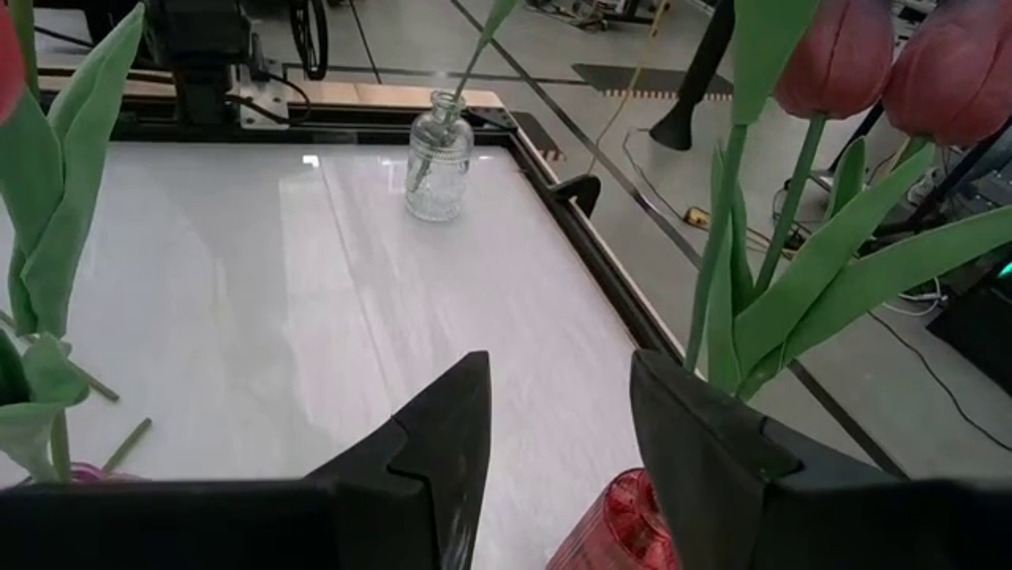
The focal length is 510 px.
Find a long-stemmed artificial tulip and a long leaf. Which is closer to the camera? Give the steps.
Long-stemmed artificial tulip: at (834, 76), depth ≈ 15.7 cm
Long leaf: at (767, 322), depth ≈ 19.1 cm
Depths: 15.7 < 19.1
Answer: long-stemmed artificial tulip
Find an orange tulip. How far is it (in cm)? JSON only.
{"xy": [946, 100], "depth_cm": 15.0}
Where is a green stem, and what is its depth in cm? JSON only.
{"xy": [816, 124], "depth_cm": 17.0}
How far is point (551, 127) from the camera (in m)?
2.829
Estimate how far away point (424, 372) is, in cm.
41.7
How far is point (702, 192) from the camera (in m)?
2.669
